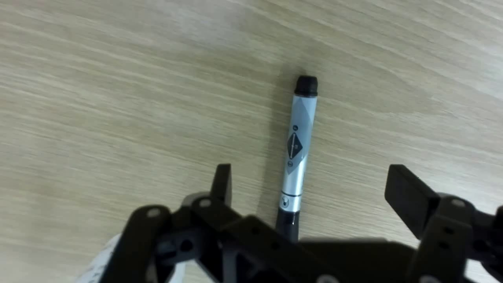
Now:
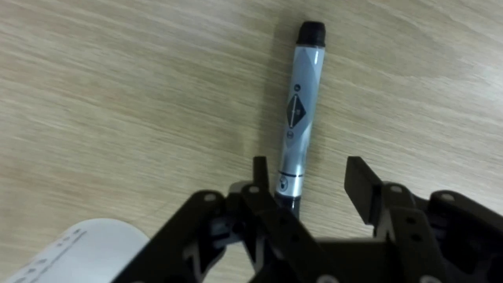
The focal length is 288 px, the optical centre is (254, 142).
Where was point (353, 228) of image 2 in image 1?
[344, 233]
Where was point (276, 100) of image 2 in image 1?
[279, 134]
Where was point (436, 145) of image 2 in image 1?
[412, 166]
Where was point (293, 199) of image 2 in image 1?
[293, 214]
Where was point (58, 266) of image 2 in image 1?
hidden
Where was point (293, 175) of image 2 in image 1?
[293, 195]
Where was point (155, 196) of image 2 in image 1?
hidden
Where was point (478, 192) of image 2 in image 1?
hidden
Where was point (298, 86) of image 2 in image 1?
[295, 127]
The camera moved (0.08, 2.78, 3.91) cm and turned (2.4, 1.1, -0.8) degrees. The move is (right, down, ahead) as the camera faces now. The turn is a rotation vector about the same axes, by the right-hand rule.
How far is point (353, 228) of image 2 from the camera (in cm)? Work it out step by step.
In image 1: (344, 233)
Lens distortion: small
Without the rotation = (344, 233) rotated by (-2.4, -1.1, 0.8) degrees = (338, 247)
Parallax in y = 247 − 228 = 19 px
Pixels from centre = 247 − 142 = 105 px
Depth = (focal length × move down − pixels from centre × move ahead) / parallax = (288 × 2.78 − 105 × 3.91) / 19 = (800.64 − 410.55) / 19 = 390.09 / 19 = 20.5 cm
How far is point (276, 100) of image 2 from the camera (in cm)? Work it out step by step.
In image 1: (279, 134)
Lens distortion: small
Without the rotation = (279, 134) rotated by (-2.4, -1.1, 0.8) degrees = (273, 146)
Parallax in y = 146 − 100 = 46 px
Pixels from centre = 146 − 142 = 4 px
Depth = (focal length × move down − pixels from centre × move ahead) / parallax = (288 × 2.78 − 4 × 3.91) / 46 = (800.64 − 15.64) / 46 = 785 / 46 = 17.1 cm
